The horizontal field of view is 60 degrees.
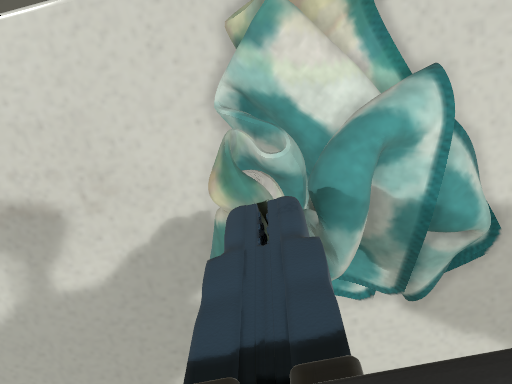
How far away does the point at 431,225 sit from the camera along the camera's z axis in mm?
192

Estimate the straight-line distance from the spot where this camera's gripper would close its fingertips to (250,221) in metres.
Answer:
0.019

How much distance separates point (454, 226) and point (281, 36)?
10.9cm

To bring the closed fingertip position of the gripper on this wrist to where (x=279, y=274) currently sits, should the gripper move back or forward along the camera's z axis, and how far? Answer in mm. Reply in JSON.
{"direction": "back", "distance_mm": 45}

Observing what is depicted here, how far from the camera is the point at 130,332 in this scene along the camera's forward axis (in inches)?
10.27

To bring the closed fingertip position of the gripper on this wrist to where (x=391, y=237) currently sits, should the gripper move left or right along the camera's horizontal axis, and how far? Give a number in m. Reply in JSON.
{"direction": "right", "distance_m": 0.054}

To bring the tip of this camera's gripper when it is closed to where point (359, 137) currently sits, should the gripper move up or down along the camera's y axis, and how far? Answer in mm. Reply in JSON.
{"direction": "up", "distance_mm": 36}

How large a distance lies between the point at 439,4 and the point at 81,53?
0.163 metres

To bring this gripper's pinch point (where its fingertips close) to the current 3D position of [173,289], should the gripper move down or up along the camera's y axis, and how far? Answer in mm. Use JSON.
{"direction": "down", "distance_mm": 40}

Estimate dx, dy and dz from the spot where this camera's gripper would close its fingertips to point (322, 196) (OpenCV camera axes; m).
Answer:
(0.020, -0.014, 0.017)

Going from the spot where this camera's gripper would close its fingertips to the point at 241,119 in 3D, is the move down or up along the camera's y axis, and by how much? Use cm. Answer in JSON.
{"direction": "up", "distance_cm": 4.5}

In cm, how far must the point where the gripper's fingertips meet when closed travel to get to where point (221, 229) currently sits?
2.7

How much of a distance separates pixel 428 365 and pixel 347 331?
0.205 meters

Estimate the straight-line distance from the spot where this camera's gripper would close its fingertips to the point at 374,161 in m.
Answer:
0.050

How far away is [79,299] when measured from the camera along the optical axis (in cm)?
25.4

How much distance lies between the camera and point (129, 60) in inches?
8.12

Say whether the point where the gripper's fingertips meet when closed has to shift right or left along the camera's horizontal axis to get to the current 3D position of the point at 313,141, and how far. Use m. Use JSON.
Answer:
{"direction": "right", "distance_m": 0.020}

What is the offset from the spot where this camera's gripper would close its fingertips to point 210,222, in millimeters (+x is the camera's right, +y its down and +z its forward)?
(-29, 1, 82)

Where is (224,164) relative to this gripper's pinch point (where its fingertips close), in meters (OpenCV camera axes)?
(-0.017, -0.025, 0.010)

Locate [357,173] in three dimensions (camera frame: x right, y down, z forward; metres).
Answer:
(0.038, -0.007, 0.165)
